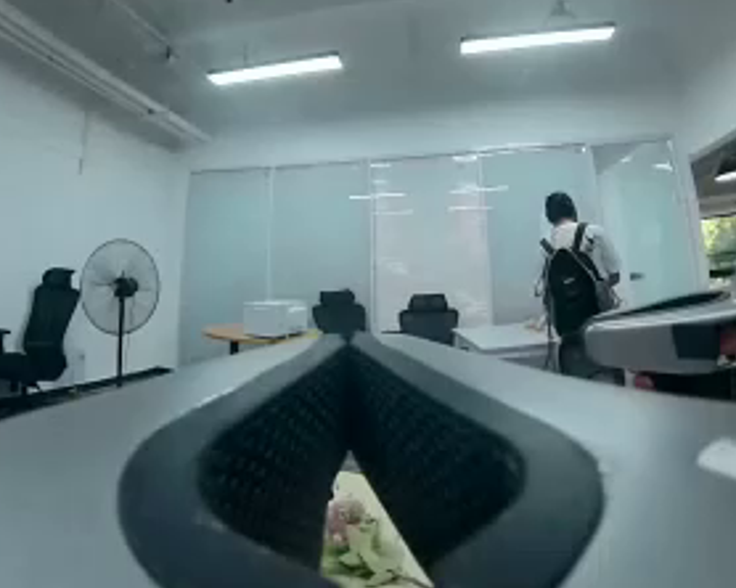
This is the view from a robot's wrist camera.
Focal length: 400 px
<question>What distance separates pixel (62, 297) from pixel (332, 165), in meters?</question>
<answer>Around 2.98 metres, point to point.</answer>
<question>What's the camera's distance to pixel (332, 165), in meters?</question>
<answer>About 4.30 metres from the camera.</answer>
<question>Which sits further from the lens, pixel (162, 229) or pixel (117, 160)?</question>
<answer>Pixel (162, 229), I'd say.</answer>
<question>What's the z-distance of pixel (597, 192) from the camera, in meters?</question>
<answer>3.81 metres or so.</answer>
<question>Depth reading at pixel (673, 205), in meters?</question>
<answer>Maybe 3.70 metres.</answer>
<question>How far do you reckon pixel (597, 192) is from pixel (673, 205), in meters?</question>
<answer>They're about 0.92 metres apart.</answer>
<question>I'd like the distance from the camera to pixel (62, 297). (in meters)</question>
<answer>It's roughly 2.85 metres from the lens.</answer>
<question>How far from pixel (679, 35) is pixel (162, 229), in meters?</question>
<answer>It's about 6.69 metres.</answer>
